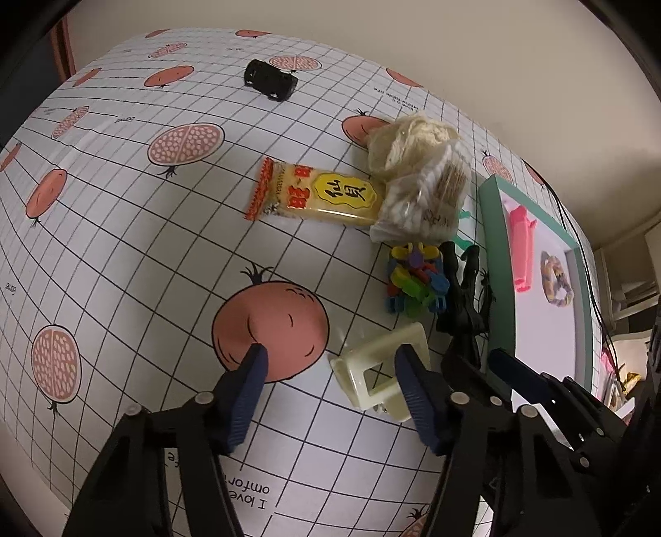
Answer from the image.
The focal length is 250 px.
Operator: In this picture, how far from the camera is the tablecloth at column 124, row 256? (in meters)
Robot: 0.125 meters.
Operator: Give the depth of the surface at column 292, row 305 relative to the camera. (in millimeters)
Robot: 146 millimeters.
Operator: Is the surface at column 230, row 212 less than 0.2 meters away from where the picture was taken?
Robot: Yes.
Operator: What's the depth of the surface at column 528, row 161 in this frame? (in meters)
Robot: 0.317 meters.
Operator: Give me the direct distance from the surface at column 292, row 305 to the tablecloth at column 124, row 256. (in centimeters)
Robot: 11.9 centimeters.
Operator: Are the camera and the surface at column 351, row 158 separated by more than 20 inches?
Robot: No.
